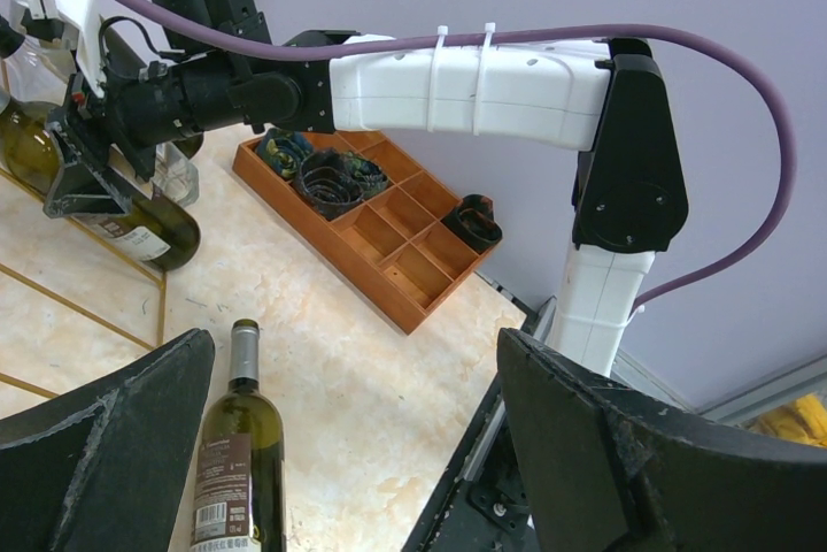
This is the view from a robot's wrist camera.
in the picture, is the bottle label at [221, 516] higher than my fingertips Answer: No.
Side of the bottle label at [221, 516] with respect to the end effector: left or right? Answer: Left, judging by the image.
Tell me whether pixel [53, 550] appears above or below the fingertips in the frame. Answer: In the frame, pixel [53, 550] is below the fingertips.
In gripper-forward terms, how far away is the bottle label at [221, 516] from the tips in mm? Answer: That'd be 20 millimetres.
